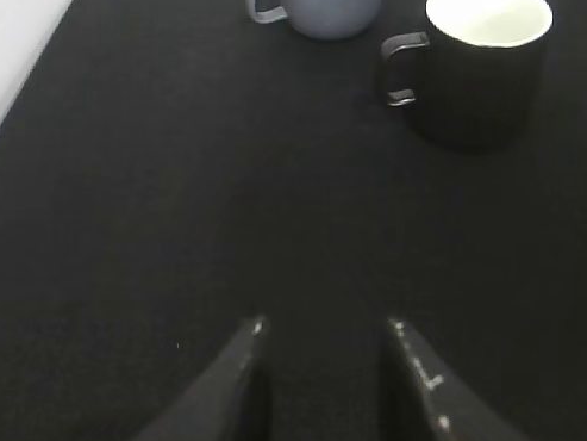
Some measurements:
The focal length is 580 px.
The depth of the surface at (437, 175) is 392 millimeters.
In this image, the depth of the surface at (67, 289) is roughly 345 millimeters.
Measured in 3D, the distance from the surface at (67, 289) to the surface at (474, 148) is 280 millimeters.
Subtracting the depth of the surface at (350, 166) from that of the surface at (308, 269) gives -55 millimeters.
